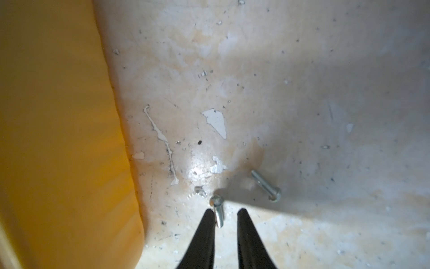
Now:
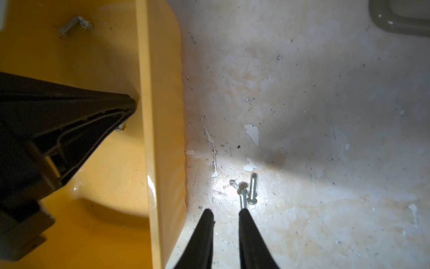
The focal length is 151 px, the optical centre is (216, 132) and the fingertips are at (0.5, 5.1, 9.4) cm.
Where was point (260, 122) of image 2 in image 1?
[224, 106]
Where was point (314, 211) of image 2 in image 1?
[308, 217]
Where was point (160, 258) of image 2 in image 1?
out of view
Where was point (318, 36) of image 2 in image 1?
out of view
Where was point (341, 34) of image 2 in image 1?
out of view
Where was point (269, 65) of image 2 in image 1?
[228, 16]
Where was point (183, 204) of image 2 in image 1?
[136, 222]
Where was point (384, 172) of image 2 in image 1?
[402, 158]
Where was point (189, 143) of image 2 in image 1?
[135, 144]
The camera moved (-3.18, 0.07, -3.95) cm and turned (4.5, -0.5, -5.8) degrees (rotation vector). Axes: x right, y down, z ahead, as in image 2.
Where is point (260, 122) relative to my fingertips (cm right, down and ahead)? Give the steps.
In image 1: (224, 106)
Lens distortion: small
Corrected for the turn = (224, 106) rotated by (-4.5, 0.5, 5.8) degrees = (227, 119)
Disparity in x = 227 − 260 = -33 px
Pixels from centre = 227 − 216 = 11 px
Depth = (focal length × move right − pixels from centre × move ahead) / disparity = (151 × (-3.18) − 11 × (-3.95)) / (-33) = (-480.18 − (-43.45)) / (-33) = -436.73 / (-33) = 13.2 cm
Right of the camera = (x − centre x) × depth / focal length = (260 − 216) × 13.2 / 151 = 3.8 cm
Down from the camera = (y − centre y) × depth / focal length = (122 − 132) × 13.2 / 151 = -0.9 cm
From the fingertips = (right, down, depth) − fingertips = (3.8, -0.9, 13.2) − (0.5, 5.1, 9.4) = (3.3, -6.0, 3.8) cm
Between the fingers? no
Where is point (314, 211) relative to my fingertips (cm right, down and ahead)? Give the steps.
In image 1: (308, 217)
Lens distortion: small
Corrected for the turn = (308, 217) rotated by (-4.5, 0.5, 5.8) degrees = (304, 244)
Disparity in y = 244 − 211 = 33 px
Pixels from centre = 244 − 132 = 112 px
Depth = (focal length × move down − pixels from centre × move ahead) / disparity = (151 × 0.07 − 112 × (-3.95)) / 33 = (10.57 − (-442.4)) / 33 = 452.97 / 33 = 13.7 cm
Right of the camera ≈ 8.9 cm
Down from the camera ≈ 6.7 cm
From the fingertips = (right, down, depth) − fingertips = (8.9, 6.7, 13.7) − (0.5, 5.1, 9.4) = (8.4, 1.6, 4.3) cm
Between the fingers? no
